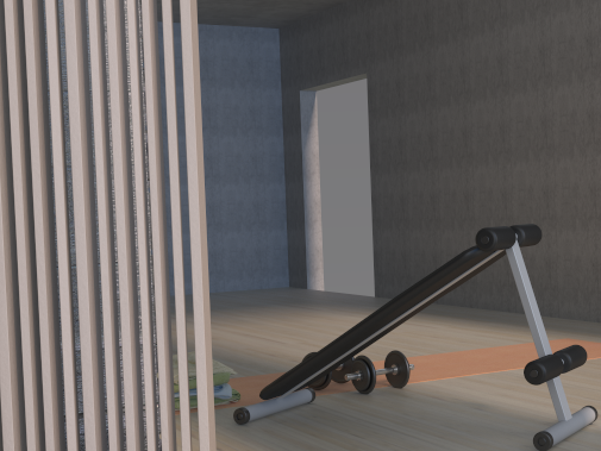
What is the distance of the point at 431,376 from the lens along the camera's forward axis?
5053 mm

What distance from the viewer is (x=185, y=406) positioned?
65.5 inches

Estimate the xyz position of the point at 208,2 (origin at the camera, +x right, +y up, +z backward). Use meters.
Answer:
(-0.84, 2.05, -9.90)

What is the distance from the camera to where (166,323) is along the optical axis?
167 centimetres

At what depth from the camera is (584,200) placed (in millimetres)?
7017

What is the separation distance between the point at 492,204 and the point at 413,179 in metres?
1.16

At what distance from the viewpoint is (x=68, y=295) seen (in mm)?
1586

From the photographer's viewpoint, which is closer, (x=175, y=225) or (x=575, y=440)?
(x=175, y=225)

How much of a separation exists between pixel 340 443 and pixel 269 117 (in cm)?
786

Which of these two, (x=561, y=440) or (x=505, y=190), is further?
(x=505, y=190)

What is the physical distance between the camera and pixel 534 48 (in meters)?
7.45

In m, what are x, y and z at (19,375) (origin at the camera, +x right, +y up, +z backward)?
(-0.41, -0.22, -1.59)

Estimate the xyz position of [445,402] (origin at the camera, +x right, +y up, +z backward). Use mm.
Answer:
(609, -744, -4380)

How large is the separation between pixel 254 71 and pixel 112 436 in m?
9.84

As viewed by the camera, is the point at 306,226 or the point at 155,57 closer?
the point at 155,57

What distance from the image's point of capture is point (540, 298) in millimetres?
7488

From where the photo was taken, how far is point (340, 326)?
7.39 metres

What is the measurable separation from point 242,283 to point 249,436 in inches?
287

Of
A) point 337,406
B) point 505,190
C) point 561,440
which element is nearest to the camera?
point 561,440

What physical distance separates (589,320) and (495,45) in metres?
2.22

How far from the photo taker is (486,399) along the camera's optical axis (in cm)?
441

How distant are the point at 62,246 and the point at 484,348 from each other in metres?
4.66

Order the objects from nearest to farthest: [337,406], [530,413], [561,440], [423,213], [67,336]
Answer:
[67,336], [561,440], [530,413], [337,406], [423,213]
